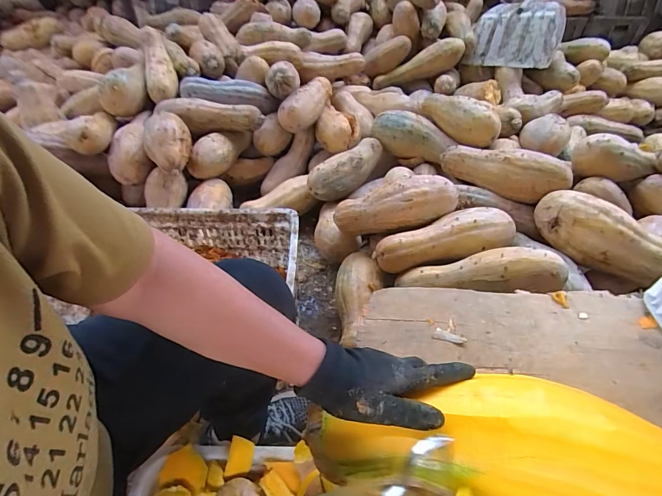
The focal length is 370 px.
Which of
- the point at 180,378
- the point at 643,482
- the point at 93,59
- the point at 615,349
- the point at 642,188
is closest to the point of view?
the point at 643,482

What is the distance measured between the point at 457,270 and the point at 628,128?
1120 mm

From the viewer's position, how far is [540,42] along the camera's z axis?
1.414 m

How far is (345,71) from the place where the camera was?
4.908 feet

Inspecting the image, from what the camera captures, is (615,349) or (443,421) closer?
(443,421)

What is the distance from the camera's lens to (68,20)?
64.77 inches

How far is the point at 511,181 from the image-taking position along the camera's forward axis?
960mm

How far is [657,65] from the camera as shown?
1.407 meters

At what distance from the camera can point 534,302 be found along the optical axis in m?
0.583

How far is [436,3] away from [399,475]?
5.331 ft

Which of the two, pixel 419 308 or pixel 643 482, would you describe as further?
pixel 419 308

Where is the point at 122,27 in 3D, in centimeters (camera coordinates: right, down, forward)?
(-75.6, -80.3, 135.7)

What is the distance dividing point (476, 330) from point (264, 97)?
3.249 ft

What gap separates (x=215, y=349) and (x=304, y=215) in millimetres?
882

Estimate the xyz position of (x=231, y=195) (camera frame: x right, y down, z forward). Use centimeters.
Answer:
(-30.2, -16.0, 113.0)

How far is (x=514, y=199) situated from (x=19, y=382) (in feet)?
3.396

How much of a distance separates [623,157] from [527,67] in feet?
2.443

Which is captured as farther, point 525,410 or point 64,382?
point 525,410

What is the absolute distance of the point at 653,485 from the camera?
0.960ft

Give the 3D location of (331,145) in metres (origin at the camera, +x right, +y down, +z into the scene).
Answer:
(0.003, -0.331, 1.202)

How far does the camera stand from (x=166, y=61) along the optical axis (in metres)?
1.087

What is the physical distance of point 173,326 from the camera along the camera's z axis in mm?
318

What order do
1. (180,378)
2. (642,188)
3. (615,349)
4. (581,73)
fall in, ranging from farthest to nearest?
(581,73) → (642,188) → (615,349) → (180,378)
